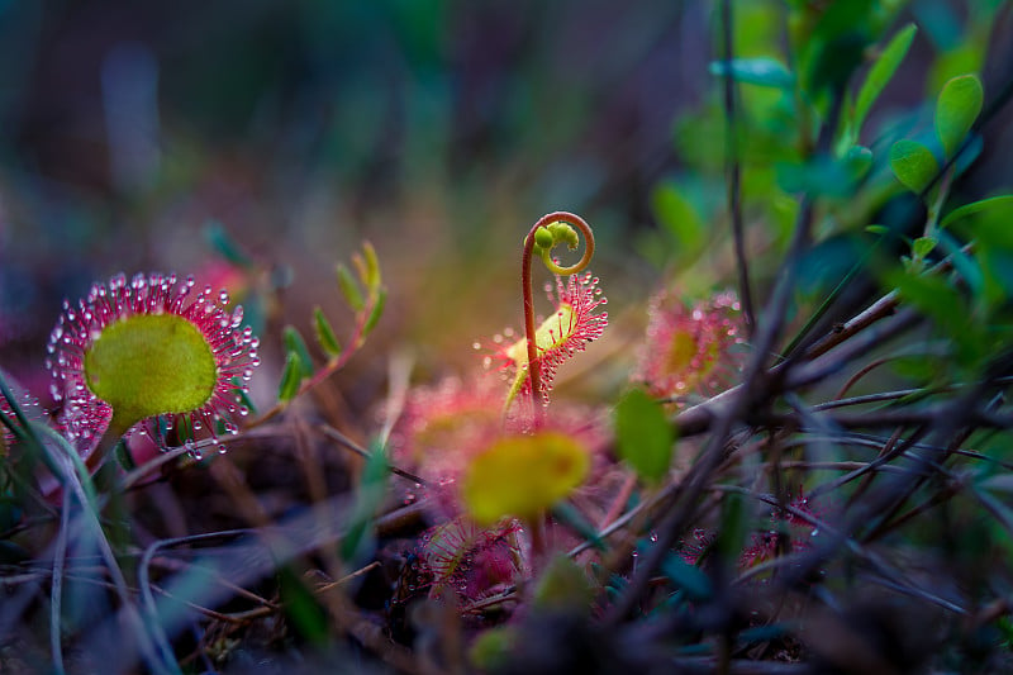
* **the red plant stem at (531, 295) camera range:** 0.080 m
